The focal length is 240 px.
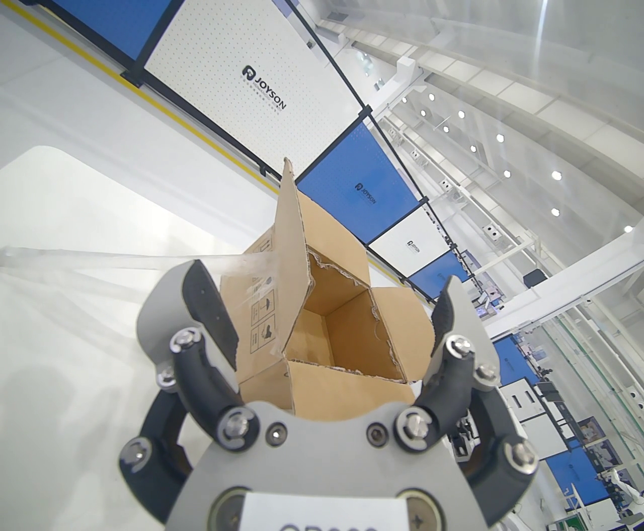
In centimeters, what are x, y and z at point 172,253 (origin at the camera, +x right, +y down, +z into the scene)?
(-27.2, -2.3, 41.2)

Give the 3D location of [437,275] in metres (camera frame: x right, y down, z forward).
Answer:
(1.981, 0.175, 4.332)

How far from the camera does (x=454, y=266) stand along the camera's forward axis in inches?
165.63

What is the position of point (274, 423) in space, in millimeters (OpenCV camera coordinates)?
(-14, 42, 63)

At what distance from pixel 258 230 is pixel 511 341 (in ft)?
19.959

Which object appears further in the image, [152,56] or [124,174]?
[152,56]

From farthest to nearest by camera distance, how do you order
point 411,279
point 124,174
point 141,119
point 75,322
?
point 411,279, point 141,119, point 124,174, point 75,322

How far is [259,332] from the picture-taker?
0.997 ft

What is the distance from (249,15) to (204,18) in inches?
12.04

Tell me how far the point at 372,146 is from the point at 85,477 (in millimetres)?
2738

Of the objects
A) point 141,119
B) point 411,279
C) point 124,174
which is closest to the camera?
point 124,174

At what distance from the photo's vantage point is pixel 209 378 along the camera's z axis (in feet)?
0.243

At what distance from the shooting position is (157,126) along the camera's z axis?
62.46 inches

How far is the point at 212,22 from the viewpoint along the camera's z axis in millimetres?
1512

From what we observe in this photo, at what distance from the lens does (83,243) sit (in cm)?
31.3

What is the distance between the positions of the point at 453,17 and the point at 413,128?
2.530m

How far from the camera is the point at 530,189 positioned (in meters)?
5.786

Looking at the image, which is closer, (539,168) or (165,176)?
(165,176)

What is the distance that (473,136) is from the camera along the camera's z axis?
612.7 cm

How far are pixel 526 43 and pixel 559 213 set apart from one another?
3734mm

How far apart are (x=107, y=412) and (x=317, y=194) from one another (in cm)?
268.2

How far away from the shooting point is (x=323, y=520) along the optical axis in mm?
48

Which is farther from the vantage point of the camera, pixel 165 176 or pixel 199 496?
pixel 165 176
